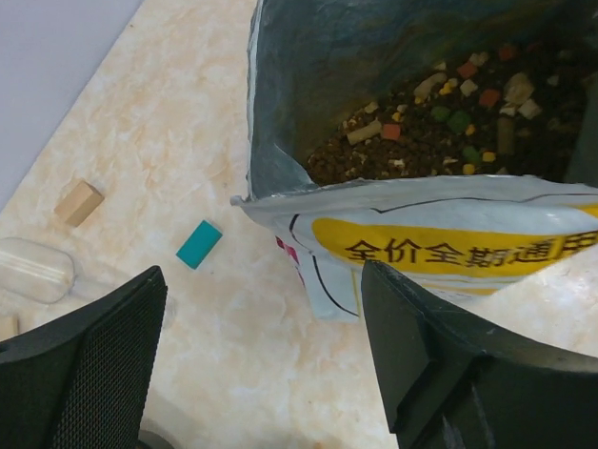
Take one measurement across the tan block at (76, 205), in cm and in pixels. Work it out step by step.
Real span ≈ 5.4 cm
Endpoints: (62, 221), (94, 187)
Span in the image = √((94 - 62)² + (221 - 187)²) = 47 px
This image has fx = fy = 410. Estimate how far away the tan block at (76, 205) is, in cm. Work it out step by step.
Distance from the camera = focal length · real span / span in the image = 410 · 5.4 / 47 = 47.1 cm
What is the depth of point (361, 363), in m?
0.392
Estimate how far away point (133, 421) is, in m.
0.113
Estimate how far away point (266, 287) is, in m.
0.432
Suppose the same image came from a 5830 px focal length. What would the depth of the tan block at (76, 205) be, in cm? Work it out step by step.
Distance from the camera = focal length · real span / span in the image = 5830 · 5.4 / 47 = 669.8 cm
